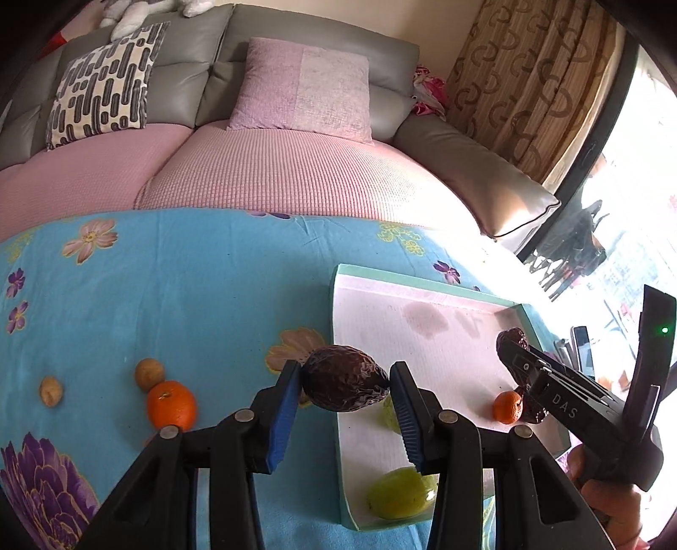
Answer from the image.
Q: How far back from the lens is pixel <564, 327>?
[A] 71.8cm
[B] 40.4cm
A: [B] 40.4cm
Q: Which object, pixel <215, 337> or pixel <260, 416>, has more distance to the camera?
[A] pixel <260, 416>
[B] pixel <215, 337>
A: [B] pixel <215, 337>
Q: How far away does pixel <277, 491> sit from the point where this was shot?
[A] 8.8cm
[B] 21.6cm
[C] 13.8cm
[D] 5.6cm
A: [C] 13.8cm
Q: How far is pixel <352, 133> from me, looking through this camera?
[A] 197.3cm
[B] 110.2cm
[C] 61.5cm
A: [C] 61.5cm
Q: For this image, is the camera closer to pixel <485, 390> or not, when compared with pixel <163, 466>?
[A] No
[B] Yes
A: [A] No
